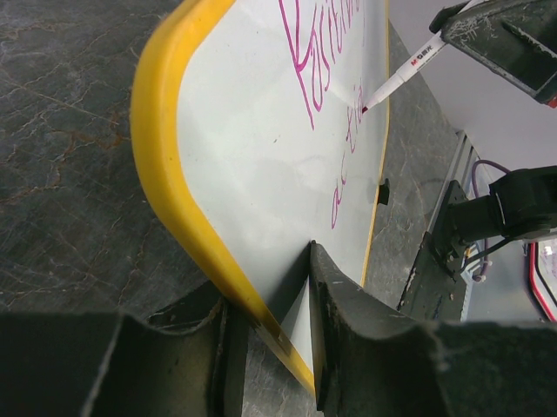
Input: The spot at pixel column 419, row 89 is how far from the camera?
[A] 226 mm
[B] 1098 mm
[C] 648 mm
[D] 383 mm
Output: [C] 648 mm
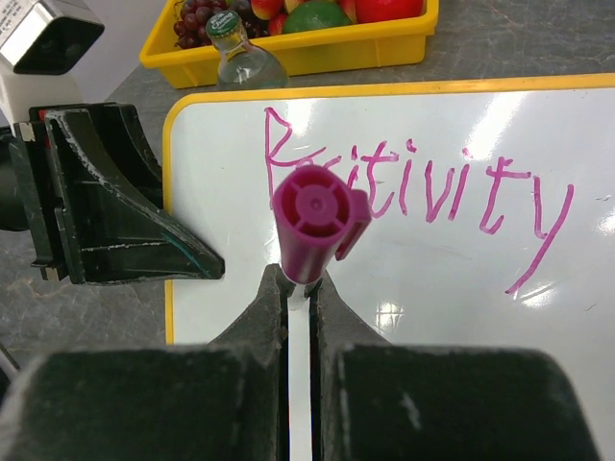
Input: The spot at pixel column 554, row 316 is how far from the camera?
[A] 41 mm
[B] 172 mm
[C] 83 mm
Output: [B] 172 mm
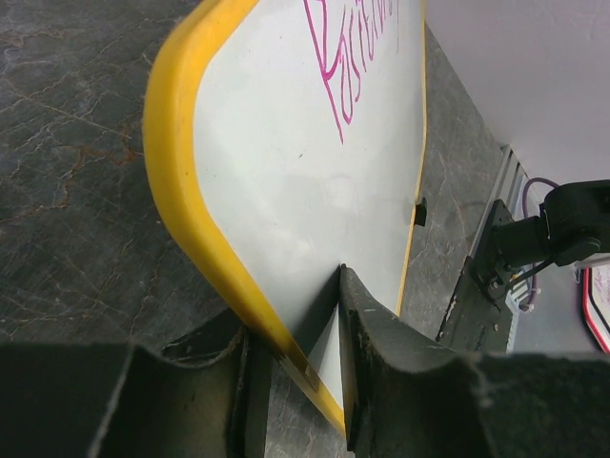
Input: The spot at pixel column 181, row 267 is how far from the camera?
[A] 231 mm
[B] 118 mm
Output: [A] 231 mm
